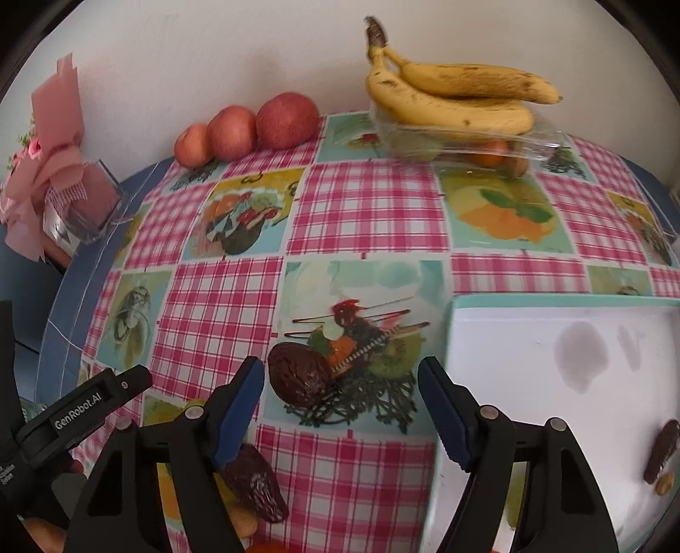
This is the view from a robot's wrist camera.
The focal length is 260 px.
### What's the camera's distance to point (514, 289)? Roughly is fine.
roughly 6 inches

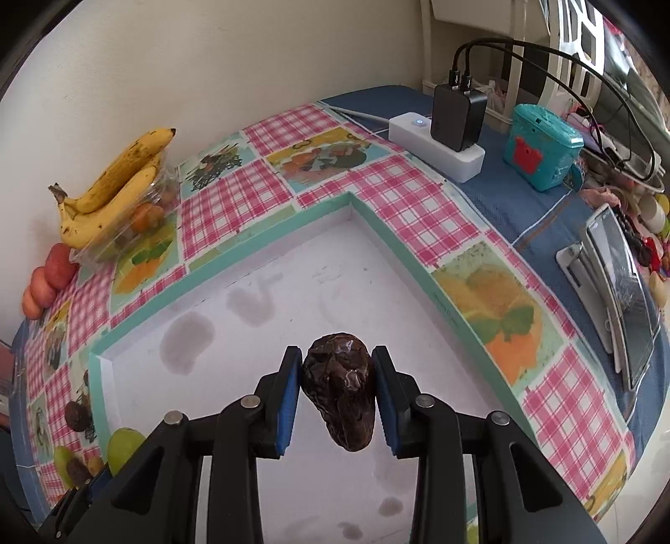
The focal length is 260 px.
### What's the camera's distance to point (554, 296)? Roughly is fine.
roughly 6 inches

